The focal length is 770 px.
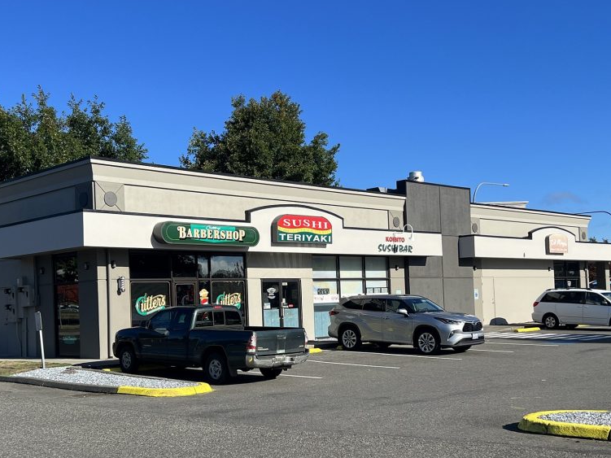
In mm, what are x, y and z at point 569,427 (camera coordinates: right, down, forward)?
(3280, 2462, 9652)

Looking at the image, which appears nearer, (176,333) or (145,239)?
(176,333)

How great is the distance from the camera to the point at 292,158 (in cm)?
5155

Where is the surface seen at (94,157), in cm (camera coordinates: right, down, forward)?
(-599, -203, 2186)

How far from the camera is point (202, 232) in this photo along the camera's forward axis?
74.8 ft

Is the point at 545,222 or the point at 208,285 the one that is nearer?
the point at 208,285

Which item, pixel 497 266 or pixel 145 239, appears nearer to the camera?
pixel 145 239

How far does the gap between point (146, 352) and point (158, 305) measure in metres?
4.82

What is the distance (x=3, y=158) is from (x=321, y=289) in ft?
78.6

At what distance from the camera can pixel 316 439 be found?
32.2 feet

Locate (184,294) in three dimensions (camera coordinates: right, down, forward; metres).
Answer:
(-3.72, 2.00, 23.67)

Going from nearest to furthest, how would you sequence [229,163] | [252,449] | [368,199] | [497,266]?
1. [252,449]
2. [368,199]
3. [497,266]
4. [229,163]

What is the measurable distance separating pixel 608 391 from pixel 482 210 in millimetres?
22669

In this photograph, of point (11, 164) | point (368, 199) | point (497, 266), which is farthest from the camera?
point (11, 164)

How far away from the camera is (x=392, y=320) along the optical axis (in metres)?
22.3

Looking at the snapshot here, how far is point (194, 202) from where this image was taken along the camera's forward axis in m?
24.3

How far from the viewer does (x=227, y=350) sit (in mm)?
16607

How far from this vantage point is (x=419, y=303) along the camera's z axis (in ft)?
74.7

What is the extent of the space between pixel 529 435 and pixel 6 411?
8748mm

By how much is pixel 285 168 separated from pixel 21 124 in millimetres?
16500

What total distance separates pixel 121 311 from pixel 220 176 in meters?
5.56

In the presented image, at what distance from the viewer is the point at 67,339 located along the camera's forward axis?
23.1 metres

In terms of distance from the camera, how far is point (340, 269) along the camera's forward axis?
2875 centimetres
